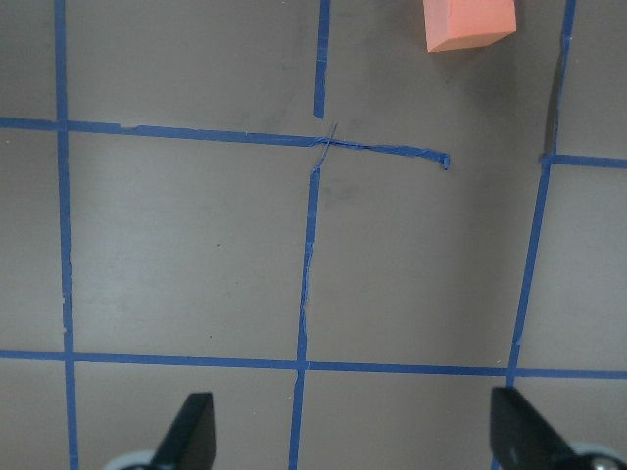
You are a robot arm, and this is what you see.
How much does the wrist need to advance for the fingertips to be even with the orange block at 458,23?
9.7 in.

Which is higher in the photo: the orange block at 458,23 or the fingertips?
The orange block at 458,23.

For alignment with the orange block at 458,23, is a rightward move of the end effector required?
Yes.

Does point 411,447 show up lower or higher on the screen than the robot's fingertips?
Lower.

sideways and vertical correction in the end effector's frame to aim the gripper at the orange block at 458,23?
4.1 in right, 8.4 in up.

